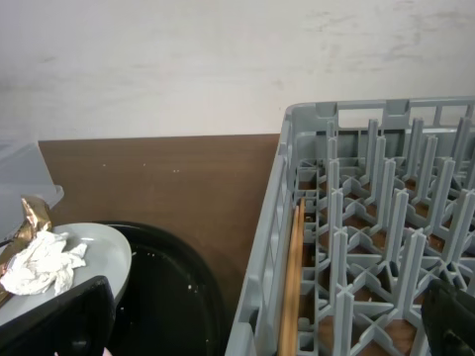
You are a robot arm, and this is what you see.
[request] Name the horizontal side of the plate near (109,255), as seen in the picture, where the gripper is.
[reply] right
[request] Would advancing the gripper 30cm along its pointing direction leave the fingertips short of the point level with the plate near (109,255)? Return a boolean.
[reply] false
